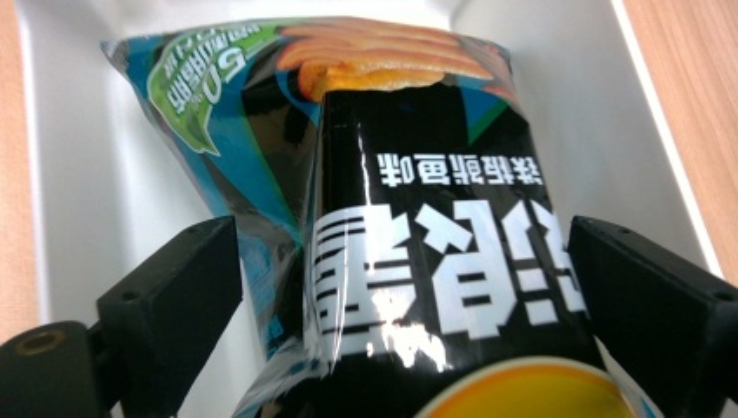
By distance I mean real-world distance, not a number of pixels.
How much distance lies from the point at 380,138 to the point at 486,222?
0.079ft

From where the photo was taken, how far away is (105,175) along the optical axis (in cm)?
14.9

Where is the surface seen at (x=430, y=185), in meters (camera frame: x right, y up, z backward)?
(0.011, 0.004, -0.067)

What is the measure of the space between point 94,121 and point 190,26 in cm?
6.3

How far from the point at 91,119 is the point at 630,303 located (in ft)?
0.61

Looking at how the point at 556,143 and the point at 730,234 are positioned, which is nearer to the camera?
the point at 556,143

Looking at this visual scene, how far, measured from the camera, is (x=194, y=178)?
0.355 feet

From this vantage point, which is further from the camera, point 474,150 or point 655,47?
point 655,47

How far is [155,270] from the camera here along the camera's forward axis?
0.07m

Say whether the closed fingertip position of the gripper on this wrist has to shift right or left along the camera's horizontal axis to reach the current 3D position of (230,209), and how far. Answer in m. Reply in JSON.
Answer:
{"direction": "left", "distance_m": 0.048}

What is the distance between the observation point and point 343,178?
0.07 m

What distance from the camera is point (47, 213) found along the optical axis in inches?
4.93

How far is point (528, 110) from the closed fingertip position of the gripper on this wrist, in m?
0.11

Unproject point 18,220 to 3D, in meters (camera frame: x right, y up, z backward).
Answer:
(-0.134, -0.005, -0.143)

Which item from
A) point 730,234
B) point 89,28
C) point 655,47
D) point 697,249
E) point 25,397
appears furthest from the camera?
point 655,47

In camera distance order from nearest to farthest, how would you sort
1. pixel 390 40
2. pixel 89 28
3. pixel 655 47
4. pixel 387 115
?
1. pixel 387 115
2. pixel 390 40
3. pixel 89 28
4. pixel 655 47

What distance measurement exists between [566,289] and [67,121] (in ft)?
0.56

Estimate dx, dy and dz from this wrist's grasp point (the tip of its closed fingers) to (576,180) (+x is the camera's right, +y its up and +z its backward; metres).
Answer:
(0.080, 0.019, -0.047)

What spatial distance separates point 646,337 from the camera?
7.1cm

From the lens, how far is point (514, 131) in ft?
0.26

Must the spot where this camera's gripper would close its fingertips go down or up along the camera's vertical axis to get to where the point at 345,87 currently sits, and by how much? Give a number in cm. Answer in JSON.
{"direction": "up", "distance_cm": 3.0}

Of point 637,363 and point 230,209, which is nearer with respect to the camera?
point 637,363

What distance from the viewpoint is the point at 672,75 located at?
0.26 m

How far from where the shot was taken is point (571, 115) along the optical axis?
15.8cm

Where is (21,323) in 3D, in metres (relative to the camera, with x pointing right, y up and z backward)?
(-0.126, -0.042, -0.137)

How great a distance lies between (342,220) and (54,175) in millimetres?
125

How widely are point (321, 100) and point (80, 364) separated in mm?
58
